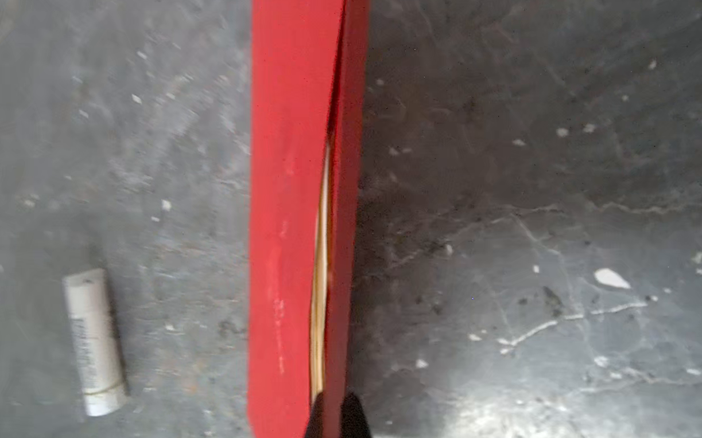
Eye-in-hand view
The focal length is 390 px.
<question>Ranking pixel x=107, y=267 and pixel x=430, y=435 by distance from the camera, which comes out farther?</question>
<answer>Pixel x=107, y=267.</answer>
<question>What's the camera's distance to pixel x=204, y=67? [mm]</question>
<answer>210 mm.</answer>
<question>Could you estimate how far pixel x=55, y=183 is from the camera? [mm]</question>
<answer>323 mm.</answer>
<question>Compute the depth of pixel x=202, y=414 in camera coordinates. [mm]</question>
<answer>256 mm.</answer>
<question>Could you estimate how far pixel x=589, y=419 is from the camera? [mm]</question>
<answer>139 mm.</answer>
